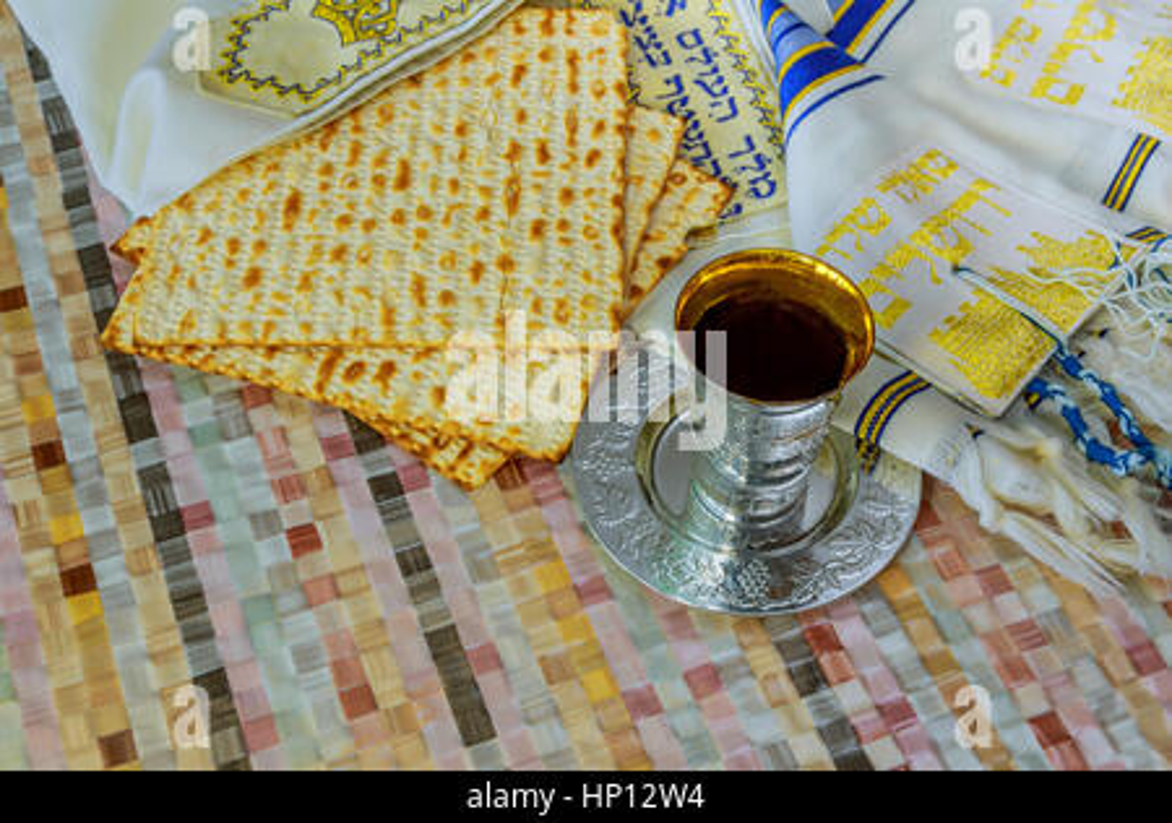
**What's the grasp width for the embossed silver cup rim (m)? Round it. Digits only.**
0.07

**how long the silver kiddush cup is (m)? Round it. Digits only.**
0.11

**What is the longest measurement of the silver saucer (m)? Round it. Digits only.**
0.12

**Can you tell me which is farther away, the silver kiddush cup or the stack of matzah?**
stack of matzah

